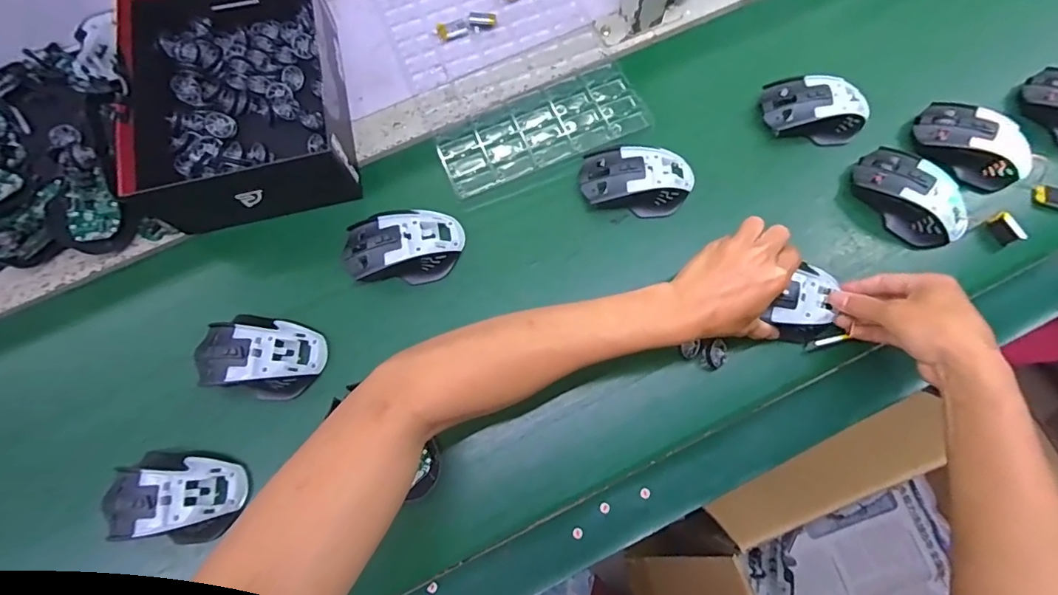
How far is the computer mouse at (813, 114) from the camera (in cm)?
54.5
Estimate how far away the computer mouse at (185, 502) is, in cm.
43.4
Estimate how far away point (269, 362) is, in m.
0.45
